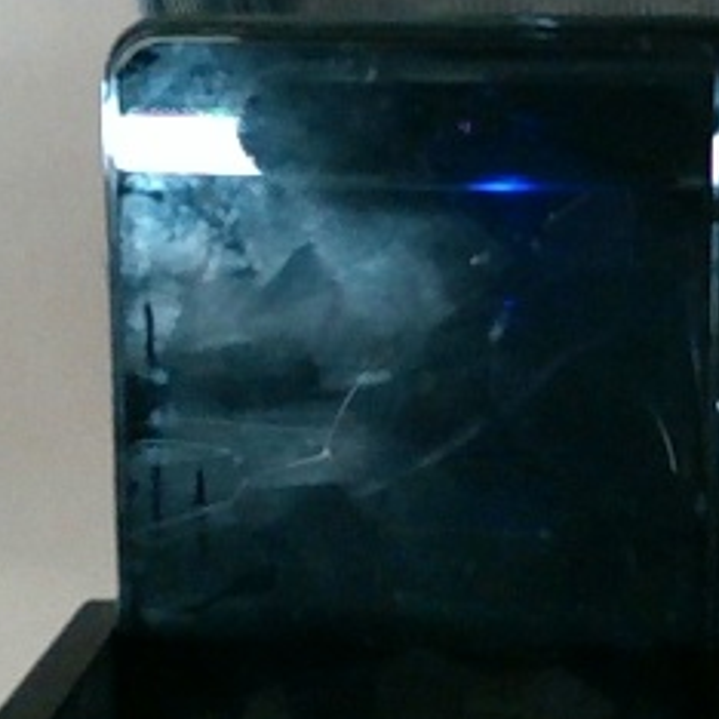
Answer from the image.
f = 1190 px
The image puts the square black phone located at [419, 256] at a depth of 0.133 meters.
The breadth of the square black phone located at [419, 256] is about 0.069 meters.
